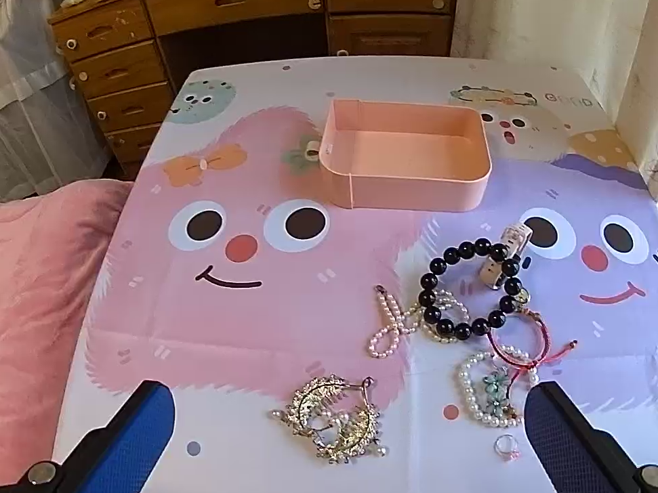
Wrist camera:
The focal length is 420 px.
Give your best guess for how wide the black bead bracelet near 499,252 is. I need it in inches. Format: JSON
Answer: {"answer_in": 4}
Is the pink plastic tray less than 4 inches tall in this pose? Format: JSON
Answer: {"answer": true}
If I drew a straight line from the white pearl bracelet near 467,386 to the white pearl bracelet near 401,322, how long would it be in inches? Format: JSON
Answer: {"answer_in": 3}
